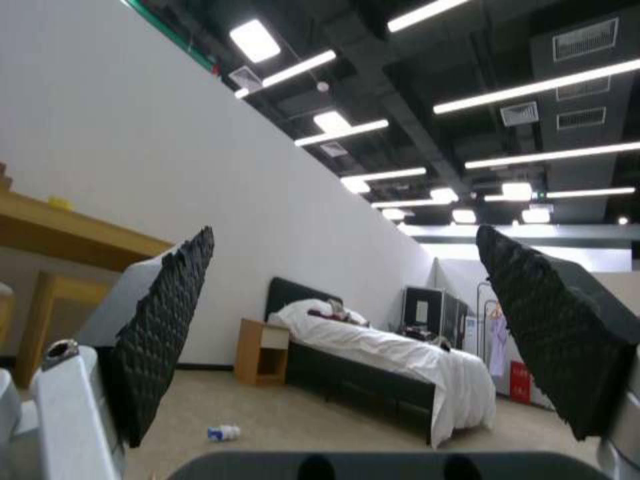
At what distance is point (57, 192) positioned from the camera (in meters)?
2.202

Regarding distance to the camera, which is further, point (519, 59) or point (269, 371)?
point (519, 59)

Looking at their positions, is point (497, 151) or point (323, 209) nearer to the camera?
point (323, 209)

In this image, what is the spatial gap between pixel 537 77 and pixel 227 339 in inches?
190.63

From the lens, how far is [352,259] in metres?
4.867

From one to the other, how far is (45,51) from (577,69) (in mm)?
5724

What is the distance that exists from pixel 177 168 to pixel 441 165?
5456mm

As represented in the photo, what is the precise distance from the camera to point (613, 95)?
14.946ft

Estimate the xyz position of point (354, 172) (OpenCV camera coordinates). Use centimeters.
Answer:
(81.6, -122.1, 810.5)

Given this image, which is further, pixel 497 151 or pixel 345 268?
pixel 497 151

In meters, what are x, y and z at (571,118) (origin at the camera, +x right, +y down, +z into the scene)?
(3.898, -1.391, 5.050)

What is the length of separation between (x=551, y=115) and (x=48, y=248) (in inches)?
250.29

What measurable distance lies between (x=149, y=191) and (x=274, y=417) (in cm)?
169.5

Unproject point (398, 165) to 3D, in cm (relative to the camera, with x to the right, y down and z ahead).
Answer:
(180.7, -128.4, 765.8)

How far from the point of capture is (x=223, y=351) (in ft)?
10.305

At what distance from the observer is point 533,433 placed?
3341mm

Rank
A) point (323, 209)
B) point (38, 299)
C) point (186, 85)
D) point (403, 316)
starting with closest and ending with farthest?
1. point (38, 299)
2. point (186, 85)
3. point (323, 209)
4. point (403, 316)

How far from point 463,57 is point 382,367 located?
3.992 metres

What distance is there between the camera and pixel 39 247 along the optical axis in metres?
2.079

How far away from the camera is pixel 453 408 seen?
2400 mm

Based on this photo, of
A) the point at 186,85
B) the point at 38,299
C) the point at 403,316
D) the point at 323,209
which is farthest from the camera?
the point at 403,316

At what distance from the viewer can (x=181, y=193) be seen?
2.876m

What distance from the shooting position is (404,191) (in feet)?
27.875
